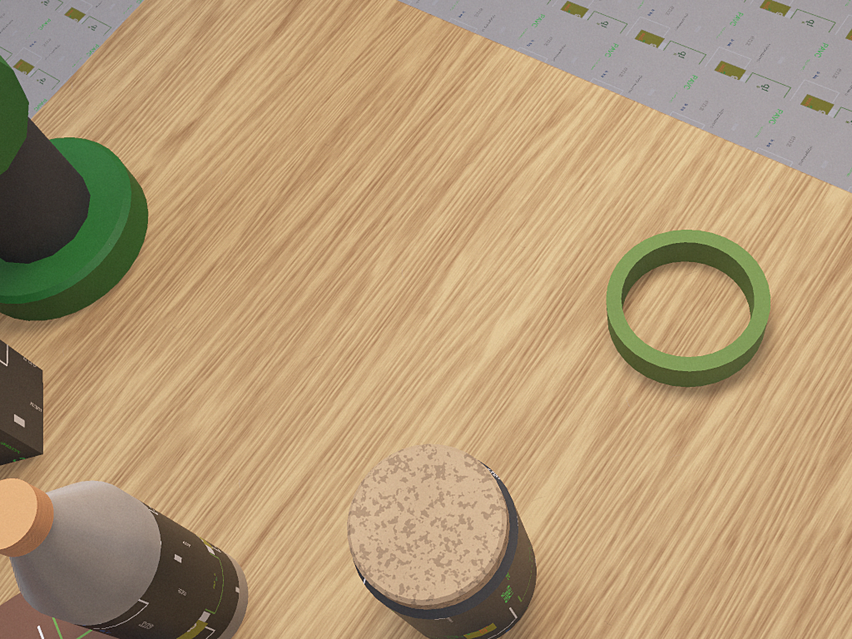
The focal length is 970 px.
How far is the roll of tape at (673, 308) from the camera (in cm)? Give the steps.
Real size ~ 9.3 cm
Edges: (606, 308), (770, 308)
Apparent size = 770 - 606 = 164 px
Distance from the camera = focal length * real size / apparent size = 970 * 9.3 / 164 = 55.0 cm
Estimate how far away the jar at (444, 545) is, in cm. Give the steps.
Real size ~ 8.0 cm
Edges: (362, 581), (518, 514)
Apparent size = sqrt((518 - 362)**2 + (581 - 514)**2) = 170 px
Distance from the camera = focal length * real size / apparent size = 970 * 8.0 / 170 = 45.6 cm
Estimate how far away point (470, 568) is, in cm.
43.6
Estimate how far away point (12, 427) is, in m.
0.612
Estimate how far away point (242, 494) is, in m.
0.601
